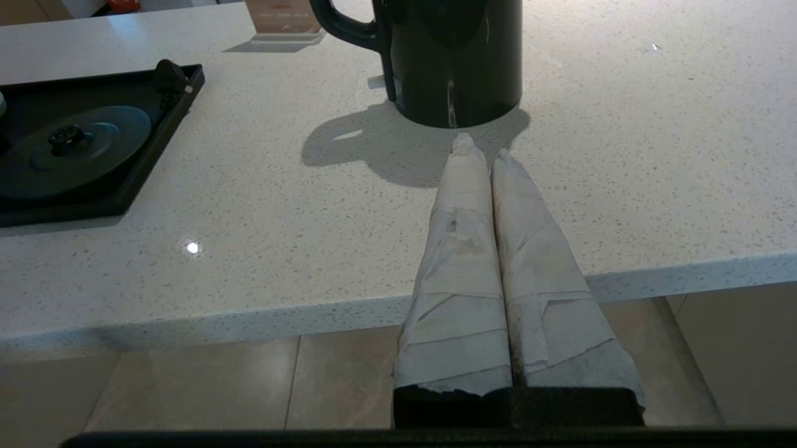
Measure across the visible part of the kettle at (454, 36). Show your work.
True size ≈ 17.2 cm
Endpoints: (334, 36), (522, 36)
Size in the image = 522 - 334 = 188 px
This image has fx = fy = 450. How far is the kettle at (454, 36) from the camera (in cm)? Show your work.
Distance = focal length · true size / size in the image = 450 · 17.2 / 188 = 41.2 cm
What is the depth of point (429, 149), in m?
0.422
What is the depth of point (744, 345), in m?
0.873
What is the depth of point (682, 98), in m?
0.452
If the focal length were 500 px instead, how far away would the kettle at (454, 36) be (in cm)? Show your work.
Distance = focal length · true size / size in the image = 500 · 17.2 / 188 = 45.7 cm
